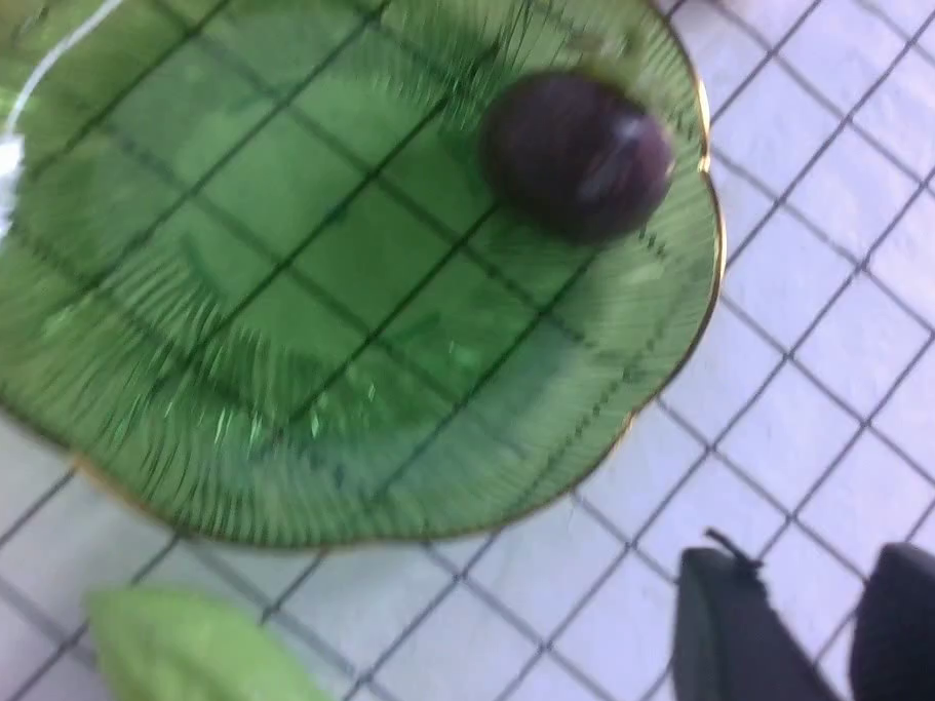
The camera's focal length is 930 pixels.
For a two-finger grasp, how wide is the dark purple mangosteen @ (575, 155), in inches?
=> About 2.6in, judging by the image.
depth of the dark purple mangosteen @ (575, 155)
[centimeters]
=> 30.0cm or so.
